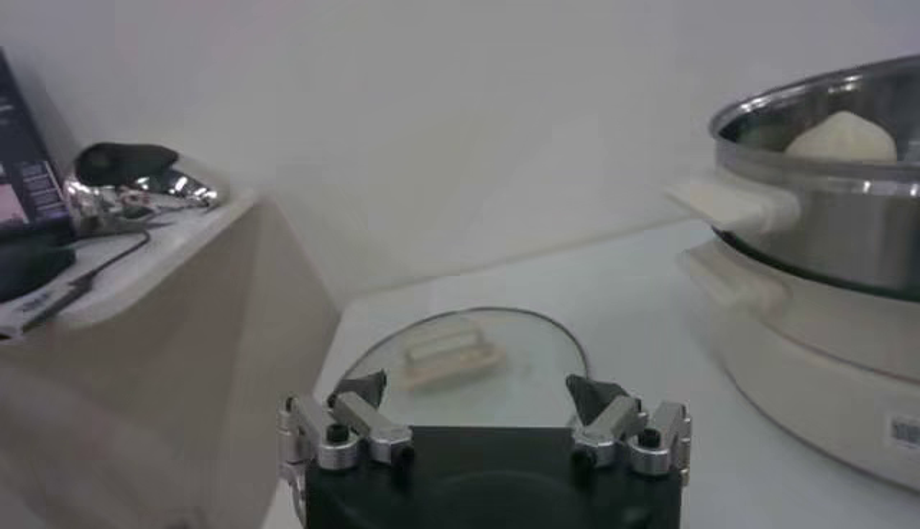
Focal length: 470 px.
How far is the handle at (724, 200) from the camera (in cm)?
29.7
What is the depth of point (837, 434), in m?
0.31
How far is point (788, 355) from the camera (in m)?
0.32
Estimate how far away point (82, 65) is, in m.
0.60
